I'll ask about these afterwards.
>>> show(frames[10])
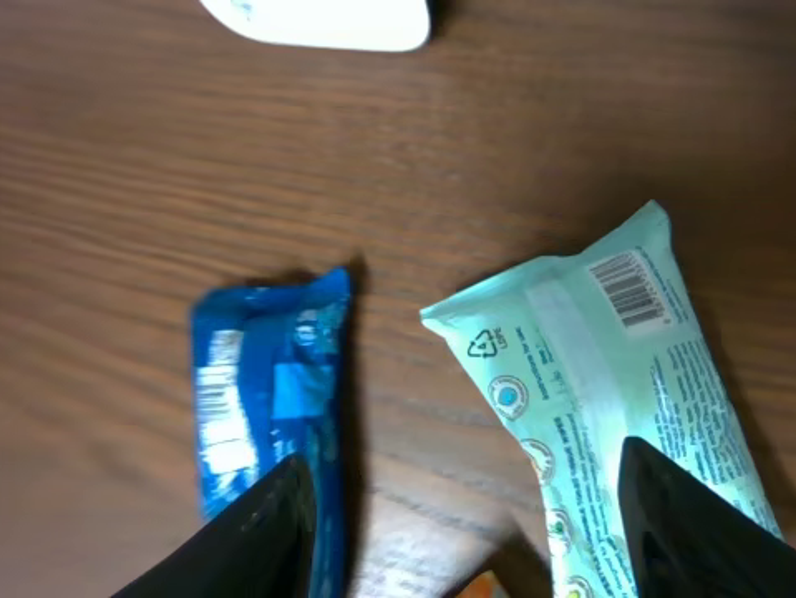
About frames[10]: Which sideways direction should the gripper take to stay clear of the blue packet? Right
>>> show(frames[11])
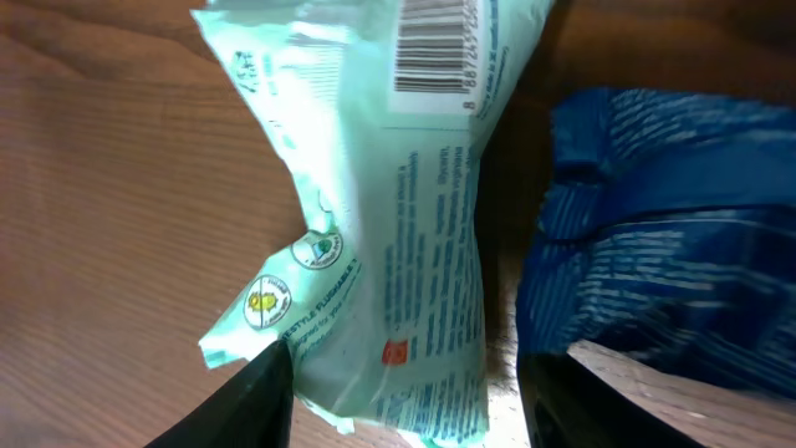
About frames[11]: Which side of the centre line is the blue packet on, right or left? Right
